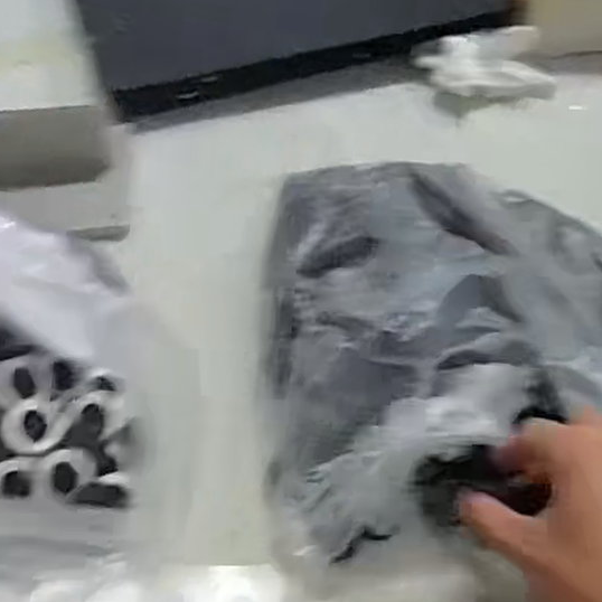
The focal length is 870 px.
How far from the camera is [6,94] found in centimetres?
75.4

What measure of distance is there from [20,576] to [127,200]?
29.7 cm

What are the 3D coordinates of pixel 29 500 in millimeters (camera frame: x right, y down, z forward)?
(-131, 96, 428)

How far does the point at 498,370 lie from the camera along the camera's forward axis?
1.562ft

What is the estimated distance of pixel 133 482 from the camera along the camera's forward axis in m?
0.440

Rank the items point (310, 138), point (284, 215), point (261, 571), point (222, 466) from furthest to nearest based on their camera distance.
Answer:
1. point (310, 138)
2. point (284, 215)
3. point (222, 466)
4. point (261, 571)

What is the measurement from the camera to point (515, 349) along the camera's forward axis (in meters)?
0.491

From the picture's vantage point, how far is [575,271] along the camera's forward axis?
1.716 ft

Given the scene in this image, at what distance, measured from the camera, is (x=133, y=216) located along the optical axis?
62.5cm

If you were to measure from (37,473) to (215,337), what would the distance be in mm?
151

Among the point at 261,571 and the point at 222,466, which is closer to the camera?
the point at 261,571

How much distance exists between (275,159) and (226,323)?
167 millimetres

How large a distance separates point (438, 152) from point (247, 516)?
352 mm

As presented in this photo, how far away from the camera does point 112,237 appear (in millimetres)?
602

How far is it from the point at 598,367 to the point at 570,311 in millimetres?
37

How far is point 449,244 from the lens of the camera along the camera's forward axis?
0.529 meters

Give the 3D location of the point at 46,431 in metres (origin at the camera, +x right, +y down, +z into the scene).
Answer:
(-0.127, 0.065, 0.443)

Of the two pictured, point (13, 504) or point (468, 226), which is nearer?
point (13, 504)

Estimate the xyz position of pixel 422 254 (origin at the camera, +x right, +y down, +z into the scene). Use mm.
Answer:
(74, -28, 527)

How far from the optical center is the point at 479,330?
0.491 metres

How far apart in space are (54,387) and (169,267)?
157 millimetres

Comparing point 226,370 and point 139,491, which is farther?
point 226,370

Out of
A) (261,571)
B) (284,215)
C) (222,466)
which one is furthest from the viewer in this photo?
(284,215)
